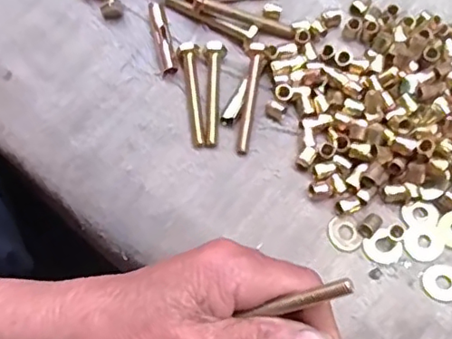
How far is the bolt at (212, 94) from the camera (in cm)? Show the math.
Opposite edges: (214, 40), (214, 147)
True span ~ 6.5 cm
Apparent span = 147 - 40 = 107 px
Focal length ~ 560 px
Distance = focal length * true span / apparent span = 560 * 6.5 / 107 = 34.0 cm
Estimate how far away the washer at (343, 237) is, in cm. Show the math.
Opposite edges: (345, 217), (345, 252)
True span ~ 2.0 cm
Apparent span = 252 - 217 = 35 px
Distance = focal length * true span / apparent span = 560 * 2.0 / 35 = 32.0 cm
